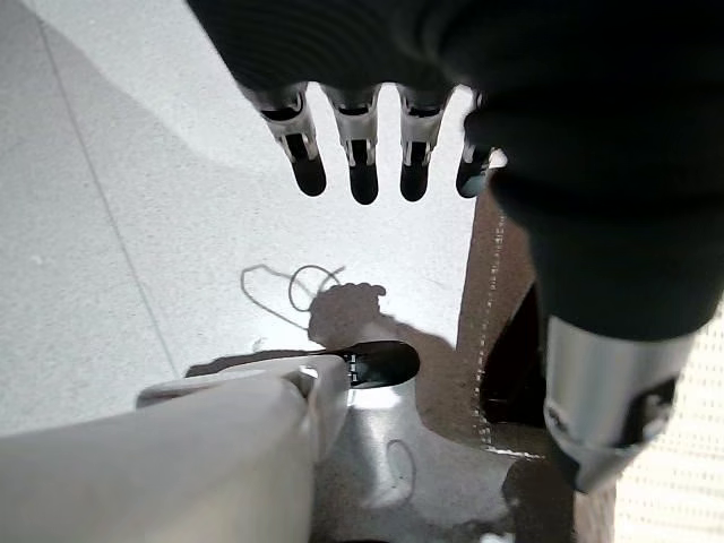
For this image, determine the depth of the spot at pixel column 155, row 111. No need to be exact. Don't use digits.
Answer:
five hundred eighty-two millimetres
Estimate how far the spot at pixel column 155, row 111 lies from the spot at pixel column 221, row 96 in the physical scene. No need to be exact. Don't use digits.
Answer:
one hundred seven millimetres
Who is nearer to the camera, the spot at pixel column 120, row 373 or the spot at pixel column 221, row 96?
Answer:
the spot at pixel column 120, row 373
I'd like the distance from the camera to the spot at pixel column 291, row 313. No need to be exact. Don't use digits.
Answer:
five hundred fifty-two millimetres
